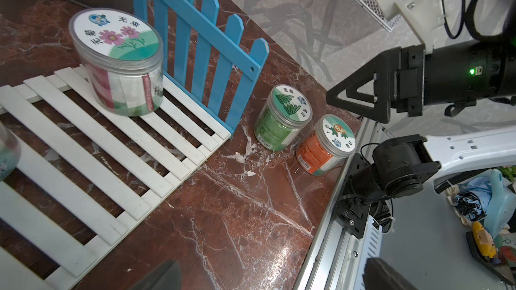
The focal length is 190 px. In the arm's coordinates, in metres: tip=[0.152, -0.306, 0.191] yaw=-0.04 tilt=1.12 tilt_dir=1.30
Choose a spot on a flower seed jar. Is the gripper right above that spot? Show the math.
Flower seed jar: pixel (118, 45)
Spot straight below the gripper: (206, 287)
Gap right in the image ≈ -0.151 m
Gap up in the image ≈ 0.202 m
Image right, in the arm's axes = (cos(yaw), sin(yaw)) = (cos(-0.04), sin(-0.04)) = (0.999, -0.040)
Image up, in the arm's axes = (-sin(yaw), cos(yaw)) = (0.040, 0.999)
Move = gap right × image right + gap up × image up = -0.151 × (0.999, -0.040) + 0.202 × (0.040, 0.999) = (-0.143, 0.208) m
New position = tip + move = (0.152, -0.306) + (-0.143, 0.208) = (0.009, -0.098) m
Distance to move = √((-0.143)² + 0.208²) = 0.252 m
Lined up (within 0.02 m)? 0.252 ≥ 0.02, so no
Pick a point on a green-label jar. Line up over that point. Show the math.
Green-label jar: pixel (285, 115)
Spot straight below the gripper: (206, 287)
Gap right in the image ≈ 0.068 m
Gap up in the image ≈ 0.221 m
Image right, in the arm's axes = (cos(yaw), sin(yaw)) = (cos(-0.04), sin(-0.04)) = (0.999, -0.040)
Image up, in the arm's axes = (-sin(yaw), cos(yaw)) = (0.040, 0.999)
Move = gap right × image right + gap up × image up = 0.068 × (0.999, -0.040) + 0.221 × (0.040, 0.999) = (0.077, 0.218) m
New position = tip + move = (0.152, -0.306) + (0.077, 0.218) = (0.229, -0.088) m
Distance to move = √(0.077² + 0.218²) = 0.231 m
Lined up already (within 0.02 m)? 0.231 ≥ 0.02, so no
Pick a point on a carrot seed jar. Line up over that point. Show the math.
Carrot seed jar: pixel (327, 146)
Spot straight below the gripper: (206, 287)
Gap right in the image ≈ 0.153 m
Gap up in the image ≈ 0.195 m
Image right, in the arm's axes = (cos(yaw), sin(yaw)) = (cos(-0.04), sin(-0.04)) = (0.999, -0.040)
Image up, in the arm's axes = (-sin(yaw), cos(yaw)) = (0.040, 0.999)
Move = gap right × image right + gap up × image up = 0.153 × (0.999, -0.040) + 0.195 × (0.040, 0.999) = (0.161, 0.189) m
New position = tip + move = (0.152, -0.306) + (0.161, 0.189) = (0.313, -0.117) m
Distance to move = √(0.161² + 0.189²) = 0.248 m
Lined up already (within 0.02 m)? 0.248 ≥ 0.02, so no
